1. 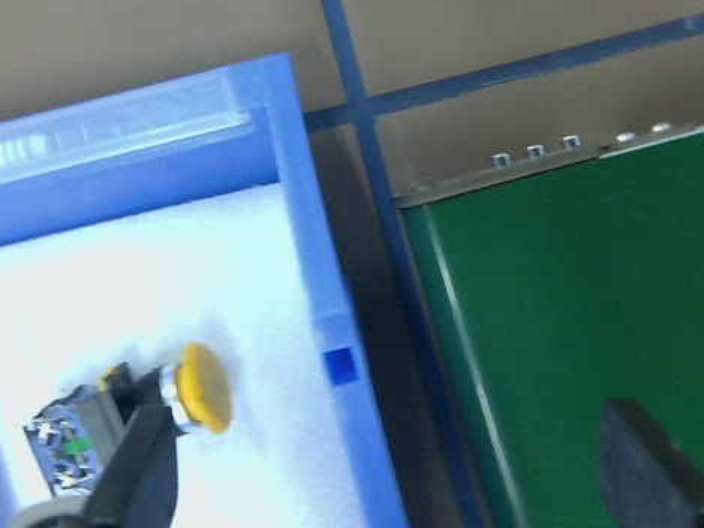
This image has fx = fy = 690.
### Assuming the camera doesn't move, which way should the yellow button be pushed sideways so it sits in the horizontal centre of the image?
Right

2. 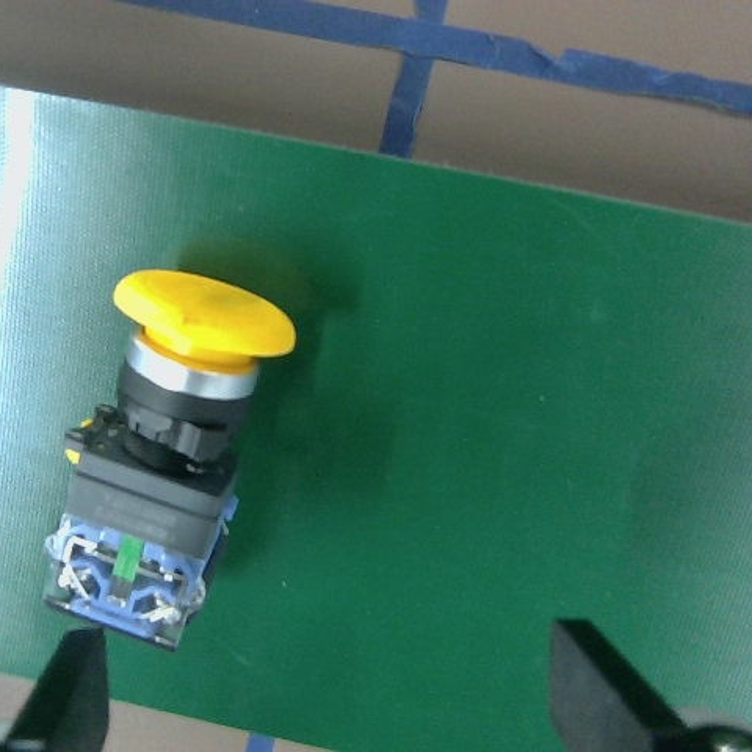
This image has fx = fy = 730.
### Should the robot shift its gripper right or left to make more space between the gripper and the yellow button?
Right

